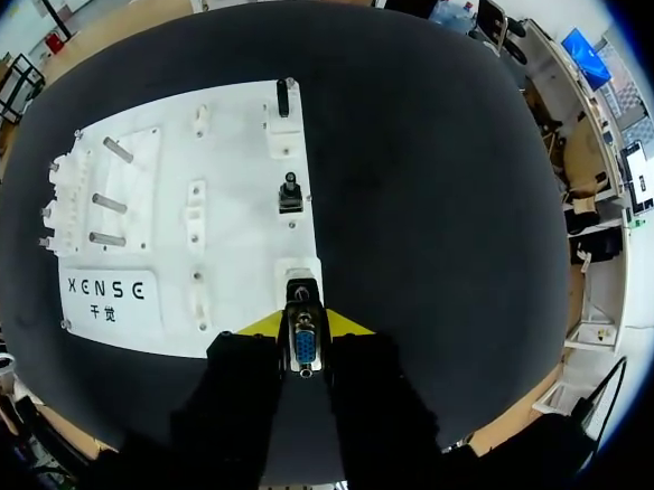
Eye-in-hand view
Please determine whether the spot at column 201, row 282 is closer to the camera than the spot at column 285, row 60. Answer in JSON.
Answer: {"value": true}
the depth at the spot at column 148, row 298 in cm? Answer in JSON.
Answer: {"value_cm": 15.6}
I'd like the distance from the camera to the white rectangular plastic socket board at column 240, row 191. Answer in cm. Answer in JSON.
Answer: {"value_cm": 17.7}
Find the real distance, not the image one, between the spot at column 502, row 260 and the white rectangular plastic socket board at column 240, row 191. Answer in cm. Answer in JSON.
Answer: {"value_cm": 28.3}
What distance is the spot at column 427, row 232 from the camera at in cm? Answer in JSON.
Answer: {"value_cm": 20.6}
